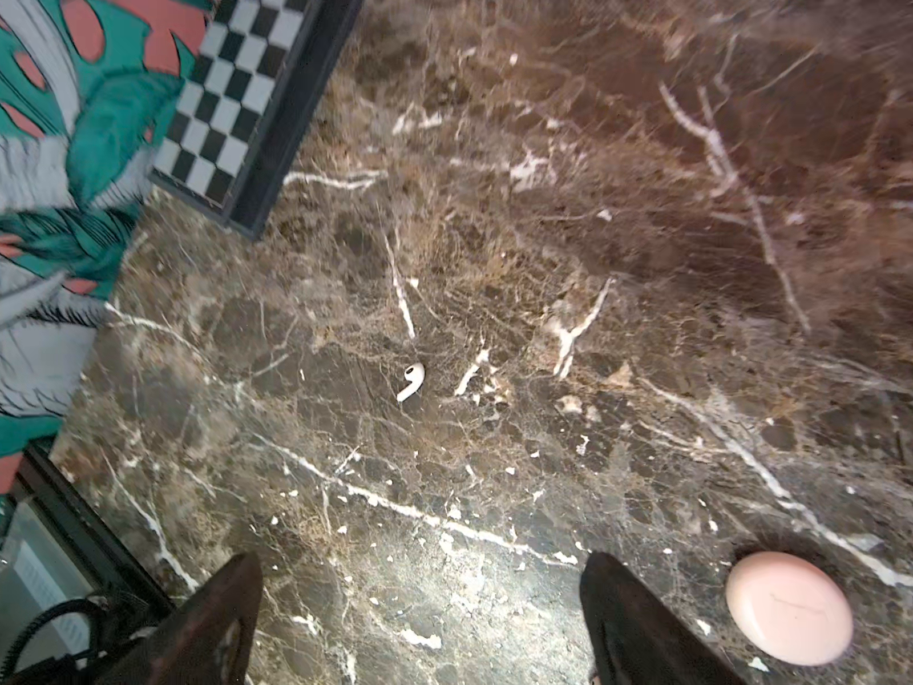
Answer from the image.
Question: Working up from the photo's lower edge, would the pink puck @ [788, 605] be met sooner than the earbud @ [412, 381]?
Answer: Yes

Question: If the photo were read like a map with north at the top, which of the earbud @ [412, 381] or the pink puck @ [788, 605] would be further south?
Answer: The pink puck

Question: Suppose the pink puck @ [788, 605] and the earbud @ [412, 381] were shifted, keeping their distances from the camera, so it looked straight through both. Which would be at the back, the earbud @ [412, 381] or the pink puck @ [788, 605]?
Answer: The earbud

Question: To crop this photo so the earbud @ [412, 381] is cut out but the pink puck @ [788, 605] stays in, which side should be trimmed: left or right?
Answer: Left

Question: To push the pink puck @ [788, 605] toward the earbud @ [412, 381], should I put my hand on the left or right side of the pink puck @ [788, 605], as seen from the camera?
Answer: Right

